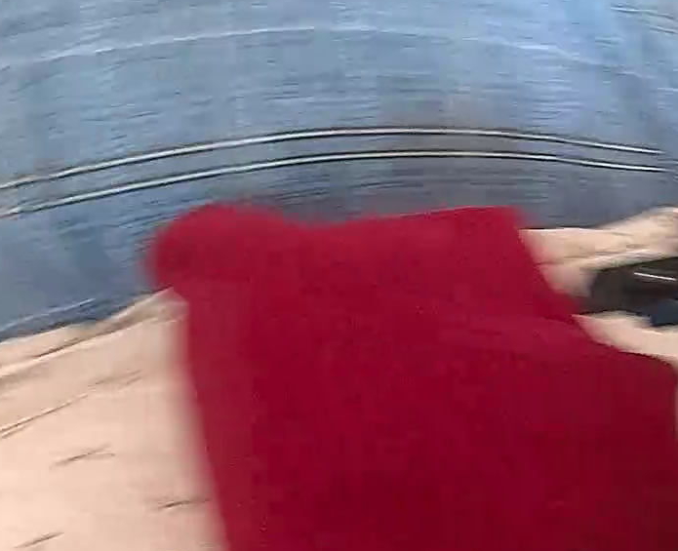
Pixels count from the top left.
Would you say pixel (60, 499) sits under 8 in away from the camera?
No.

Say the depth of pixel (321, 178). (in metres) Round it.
0.44

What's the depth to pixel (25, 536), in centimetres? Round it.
25

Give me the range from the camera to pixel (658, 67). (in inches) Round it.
20

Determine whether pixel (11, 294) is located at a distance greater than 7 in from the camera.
Yes.

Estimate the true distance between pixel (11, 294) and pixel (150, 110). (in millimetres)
160

